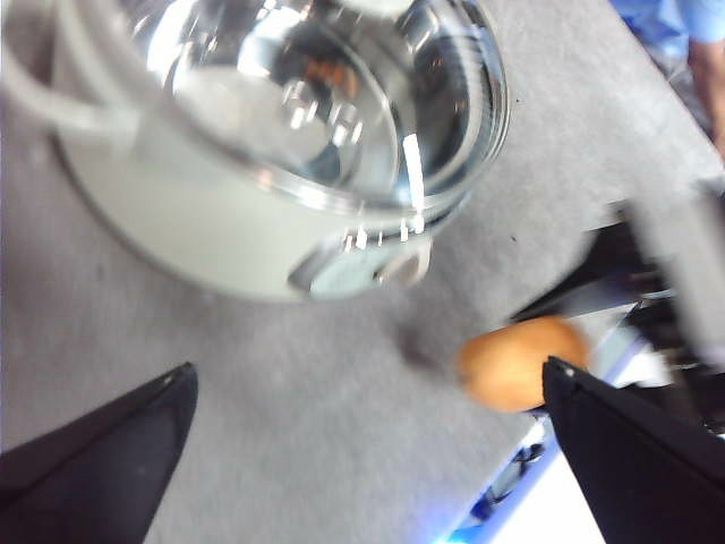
Your fingertips get to the pot near [228, 227] if you move the hand 0.067 m to the left, 0.007 m up and 0.120 m forward.
